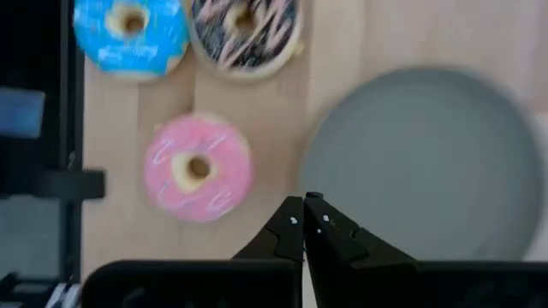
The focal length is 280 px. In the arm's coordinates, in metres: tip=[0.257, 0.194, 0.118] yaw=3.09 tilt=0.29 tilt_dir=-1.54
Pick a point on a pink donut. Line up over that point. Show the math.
Pink donut: pixel (197, 167)
Spot straight below the gripper: (292, 166)
Offset right in the picture ≈ -0.076 m
Offset up in the picture ≈ 0.000 m
Picture right, in the arm's axes = (cos(yaw), sin(yaw)) = (cos(3.09), sin(3.09)) = (-0.999, 0.052)
Picture up, in the arm's axes = (-sin(yaw), cos(yaw)) = (-0.052, -0.999)
Move = offset right × picture right + offset up × picture up = -0.076 × (-0.999, 0.052) + 0.000 × (-0.052, -0.999) = (0.076, -0.004) m
New position = tip + move = (0.257, 0.194) + (0.076, -0.004) = (0.333, 0.190) m
Distance to move = √(0.076² + (-0.004)²) = 0.076 m
Lined up already (within 0.02 m)? 0.076 ≥ 0.02, so no
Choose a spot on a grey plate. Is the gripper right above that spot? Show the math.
Grey plate: pixel (428, 162)
Spot straight below the gripper: (292, 166)
Offset right in the picture ≈ 0.116 m
Offset up in the picture ≈ 0.002 m
Picture right, in the arm's axes = (cos(yaw), sin(yaw)) = (cos(3.09), sin(3.09)) = (-0.999, 0.052)
Picture up, in the arm's axes = (-sin(yaw), cos(yaw)) = (-0.052, -0.999)
Move = offset right × picture right + offset up × picture up = 0.116 × (-0.999, 0.052) + 0.002 × (-0.052, -0.999) = (-0.116, 0.004) m
New position = tip + move = (0.257, 0.194) + (-0.116, 0.004) = (0.141, 0.198) m
Distance to move = √((-0.116)² + 0.004²) = 0.116 m
Lined up (within 0.02 m)? 0.116 ≥ 0.02, so no
